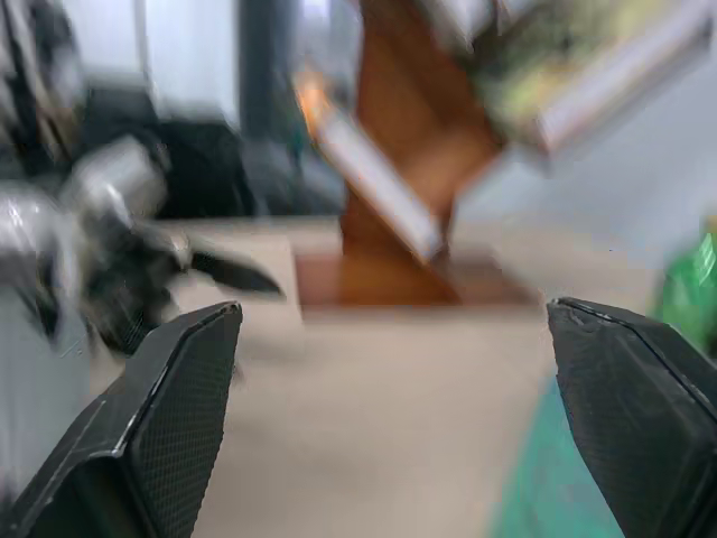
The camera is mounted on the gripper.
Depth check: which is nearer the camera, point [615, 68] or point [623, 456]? point [623, 456]
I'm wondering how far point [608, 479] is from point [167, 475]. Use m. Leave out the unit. 0.073
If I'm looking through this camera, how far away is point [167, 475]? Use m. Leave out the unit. 0.065
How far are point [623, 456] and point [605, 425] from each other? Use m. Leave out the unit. 0.006
